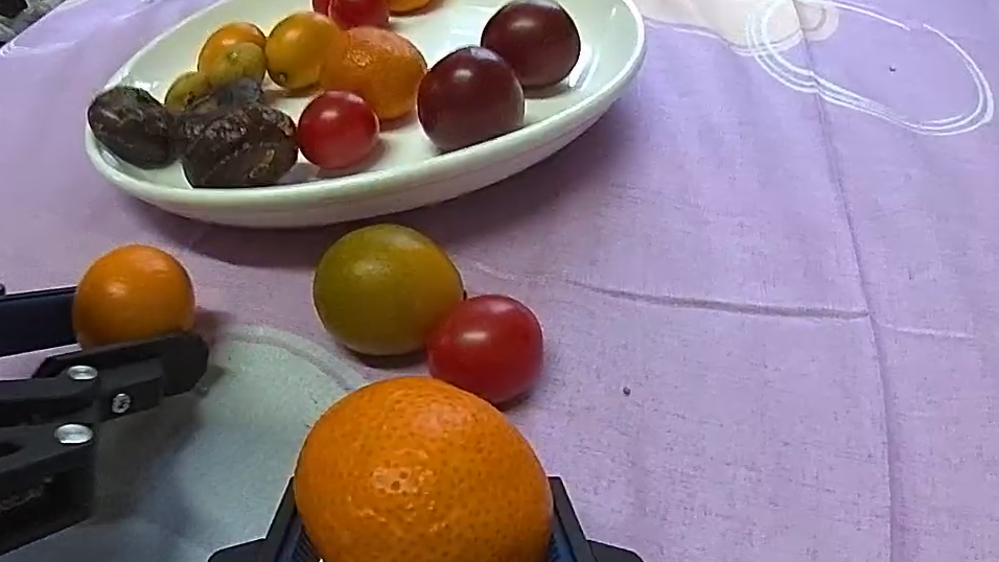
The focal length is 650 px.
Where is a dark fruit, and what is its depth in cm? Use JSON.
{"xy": [537, 38], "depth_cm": 23.7}
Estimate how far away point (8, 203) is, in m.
0.282
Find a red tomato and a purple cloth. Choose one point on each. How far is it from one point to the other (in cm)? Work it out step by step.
Red tomato: at (485, 349), depth ≈ 16.0 cm
Purple cloth: at (897, 358), depth ≈ 15.8 cm
Offset in the image plane ≈ 12.8 cm
Depth offset = 16.0 - 15.8 = 0.2 cm
Distance = √(offset in the image plane² + depth offset²) = √(12.8² + 0.2²) = 12.8 cm
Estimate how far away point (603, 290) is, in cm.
19.4
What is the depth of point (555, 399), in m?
0.171
